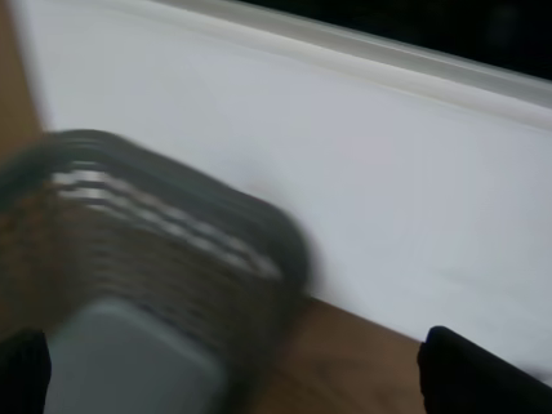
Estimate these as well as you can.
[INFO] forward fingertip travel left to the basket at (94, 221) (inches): 14.0
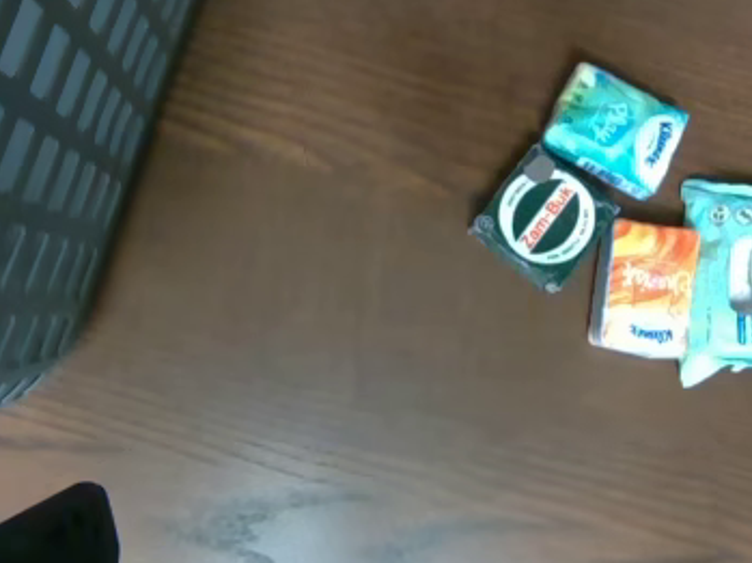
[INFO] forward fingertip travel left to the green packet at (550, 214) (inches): 12.1
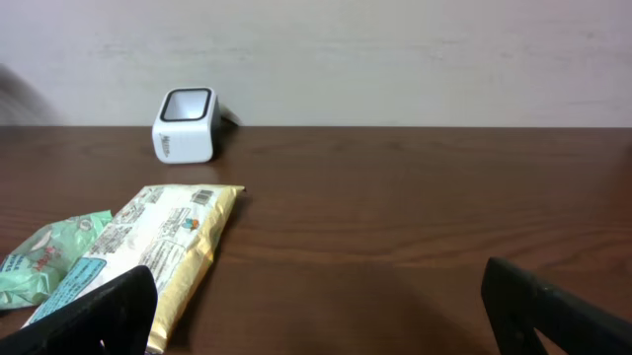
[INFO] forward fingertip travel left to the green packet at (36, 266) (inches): 5.6
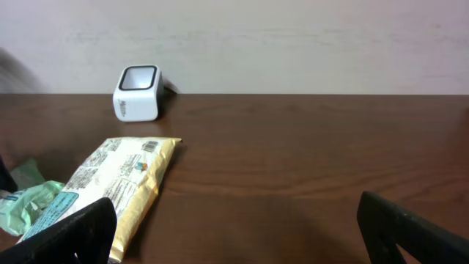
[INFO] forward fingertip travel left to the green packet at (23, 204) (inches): 5.3
